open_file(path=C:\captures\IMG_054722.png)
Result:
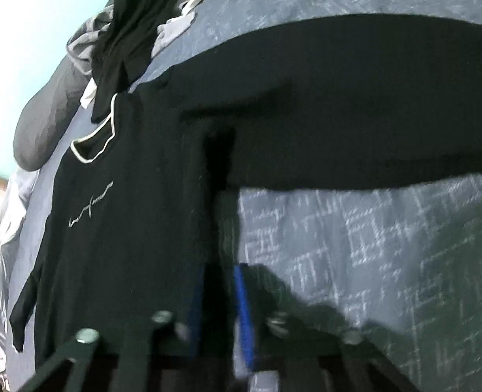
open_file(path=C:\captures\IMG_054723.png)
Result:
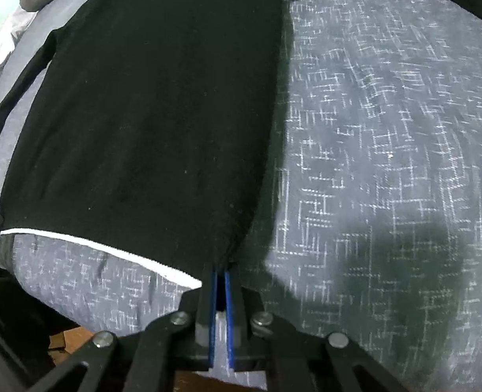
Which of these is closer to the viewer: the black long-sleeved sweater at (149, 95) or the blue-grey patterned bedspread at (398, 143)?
Closer: the blue-grey patterned bedspread
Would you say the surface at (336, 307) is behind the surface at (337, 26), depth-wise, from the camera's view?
no
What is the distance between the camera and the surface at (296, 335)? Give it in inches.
2.8 inches from the camera.
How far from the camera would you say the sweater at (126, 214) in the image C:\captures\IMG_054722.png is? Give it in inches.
Close to 7.9 inches.
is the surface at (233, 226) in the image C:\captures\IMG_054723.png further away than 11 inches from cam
no
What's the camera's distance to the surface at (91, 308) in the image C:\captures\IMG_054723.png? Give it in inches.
That's 6.7 inches.
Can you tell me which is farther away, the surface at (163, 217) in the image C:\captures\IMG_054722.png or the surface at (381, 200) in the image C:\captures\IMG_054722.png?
It would be the surface at (163, 217) in the image C:\captures\IMG_054722.png.
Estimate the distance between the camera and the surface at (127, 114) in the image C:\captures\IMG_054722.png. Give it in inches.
Its depth is about 10.8 inches.
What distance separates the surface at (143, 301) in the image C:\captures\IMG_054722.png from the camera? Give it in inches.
I'd say 5.8 inches.
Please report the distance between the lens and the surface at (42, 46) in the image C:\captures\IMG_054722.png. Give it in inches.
That's 25.8 inches.
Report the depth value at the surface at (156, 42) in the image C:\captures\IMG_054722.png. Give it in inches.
The camera is 16.0 inches from the surface at (156, 42) in the image C:\captures\IMG_054722.png.
